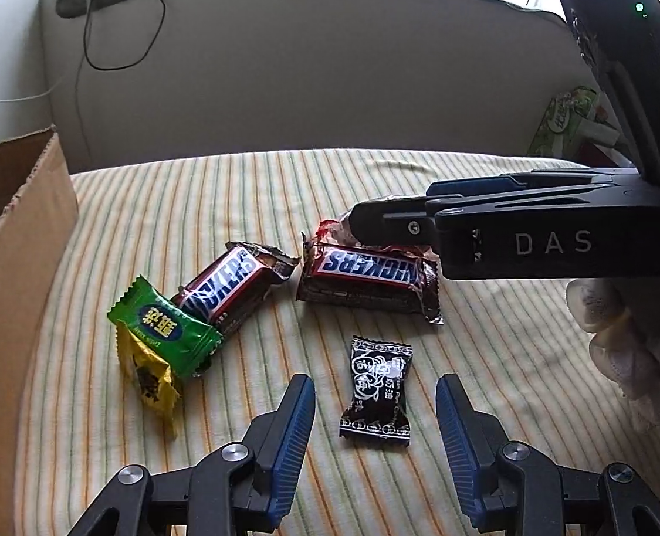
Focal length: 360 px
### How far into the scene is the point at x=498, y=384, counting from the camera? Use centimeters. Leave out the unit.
15.4

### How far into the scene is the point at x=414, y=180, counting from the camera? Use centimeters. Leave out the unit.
27.3

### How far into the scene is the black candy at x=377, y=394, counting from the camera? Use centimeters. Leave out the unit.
13.8

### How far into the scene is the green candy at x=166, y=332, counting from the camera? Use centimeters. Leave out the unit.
13.4

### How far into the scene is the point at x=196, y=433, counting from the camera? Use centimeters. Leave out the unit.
12.6

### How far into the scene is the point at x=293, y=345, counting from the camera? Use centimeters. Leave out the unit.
16.1

